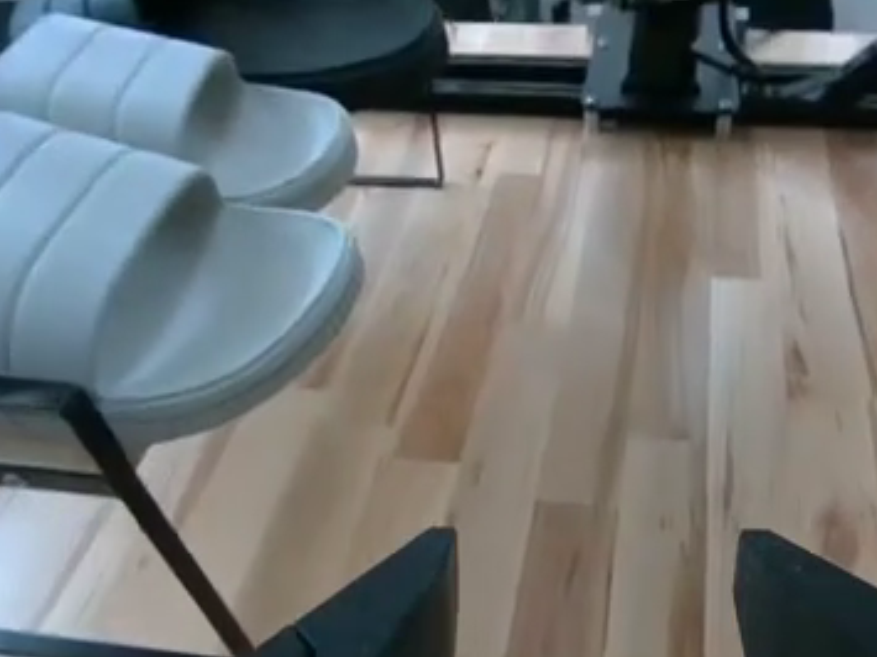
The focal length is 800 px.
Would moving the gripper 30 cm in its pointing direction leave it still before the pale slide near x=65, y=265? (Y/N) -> N
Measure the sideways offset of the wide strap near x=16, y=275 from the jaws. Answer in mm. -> 162 to the left
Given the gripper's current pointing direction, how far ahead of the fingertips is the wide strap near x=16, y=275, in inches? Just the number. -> 5.3
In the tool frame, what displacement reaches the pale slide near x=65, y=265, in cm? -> 15.0 to the left, 2.2 up, 13.9 forward
